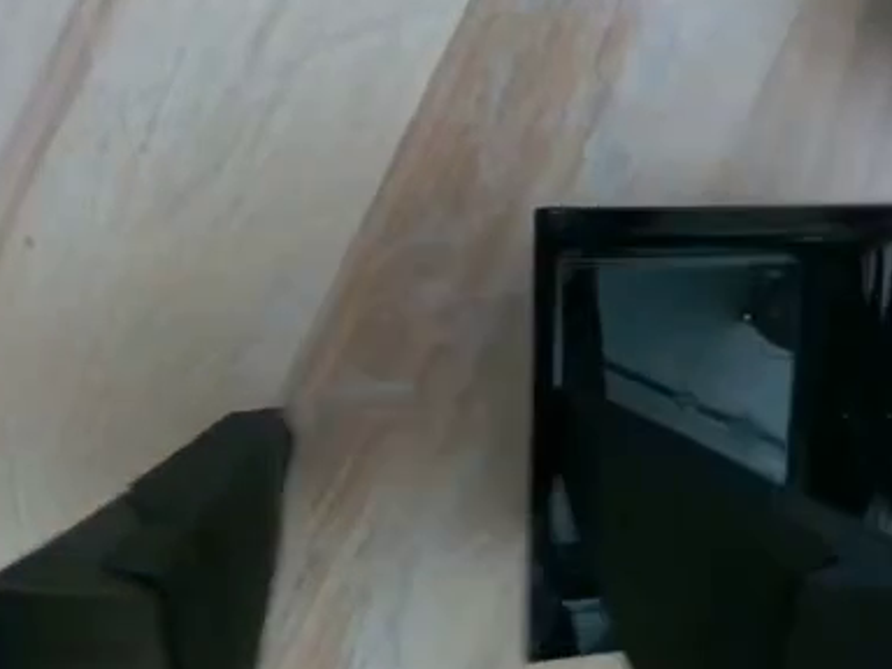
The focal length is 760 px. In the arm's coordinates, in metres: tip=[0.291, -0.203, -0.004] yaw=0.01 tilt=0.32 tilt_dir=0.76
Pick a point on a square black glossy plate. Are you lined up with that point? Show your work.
Square black glossy plate: pixel (758, 328)
Where the gripper would land: (410, 412)
Gap right in the image: about 0.044 m
Gap up in the image: about 0.014 m
Image right, in the arm's axes = (cos(yaw), sin(yaw)) = (cos(0.01), sin(0.01)) = (1.000, 0.010)
Image up, in the arm's axes = (-sin(yaw), cos(yaw)) = (-0.010, 1.000)
Move = gap right * image right + gap up * image up = 0.044 * (1.000, 0.010) + 0.014 * (-0.010, 1.000) = (0.044, 0.014) m
Goal = tip + move = (0.291, -0.203) + (0.044, 0.014) = (0.335, -0.189) m
Distance to move = sqrt(0.044^2 + 0.014^2) = 0.046 m
Lined up (within 0.02 m)? 0.046 >= 0.02, so no
